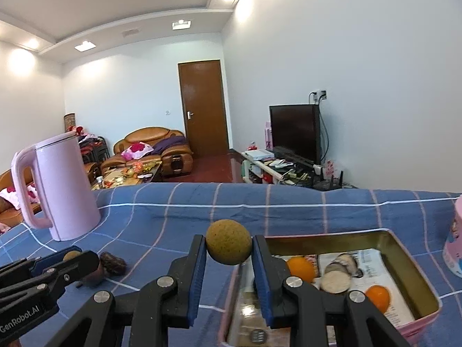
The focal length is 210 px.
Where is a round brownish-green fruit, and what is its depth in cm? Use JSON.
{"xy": [228, 242], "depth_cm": 11.0}
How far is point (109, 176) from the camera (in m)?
2.047
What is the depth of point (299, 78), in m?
1.655
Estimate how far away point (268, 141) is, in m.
2.352
